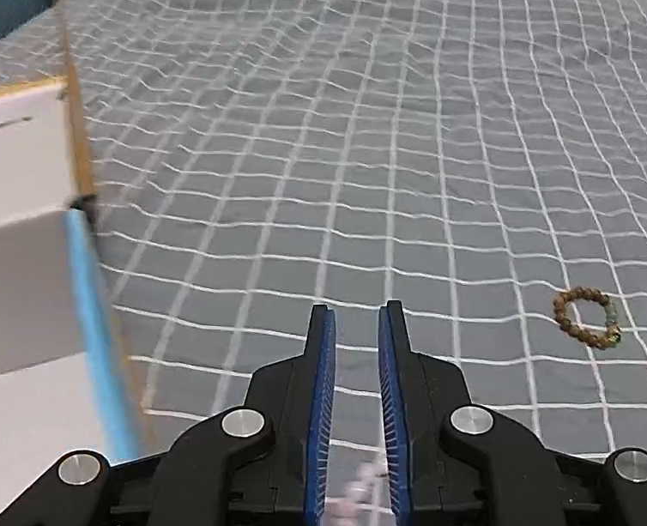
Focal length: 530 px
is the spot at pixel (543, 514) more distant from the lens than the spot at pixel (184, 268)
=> No
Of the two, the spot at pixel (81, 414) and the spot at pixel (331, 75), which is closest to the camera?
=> The spot at pixel (81, 414)
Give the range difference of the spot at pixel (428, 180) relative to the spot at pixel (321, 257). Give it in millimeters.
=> About 89 millimetres
